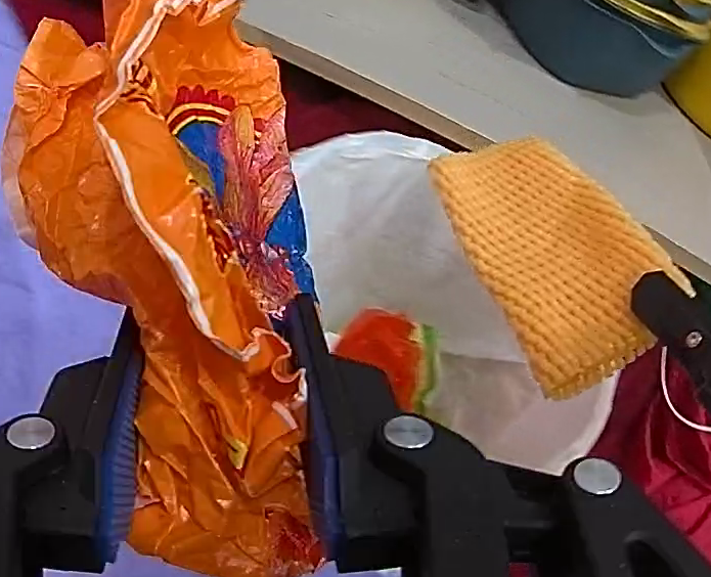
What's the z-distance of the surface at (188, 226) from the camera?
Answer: 0.087 m
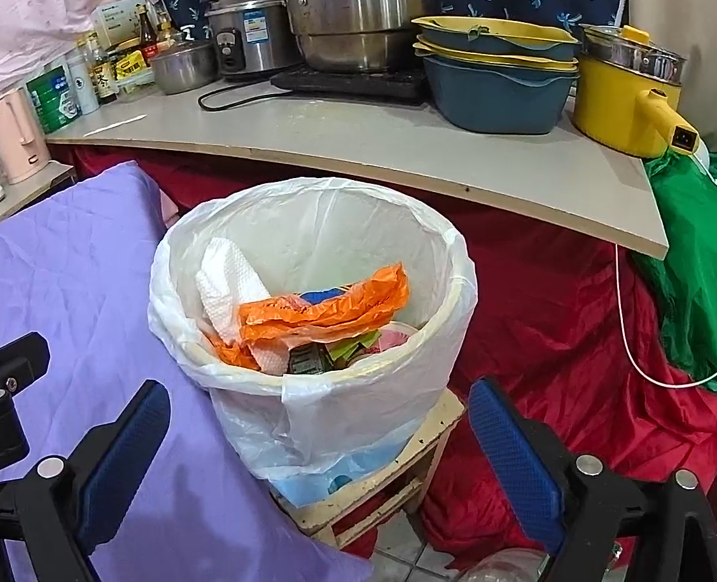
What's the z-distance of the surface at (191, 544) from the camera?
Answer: 0.175 m
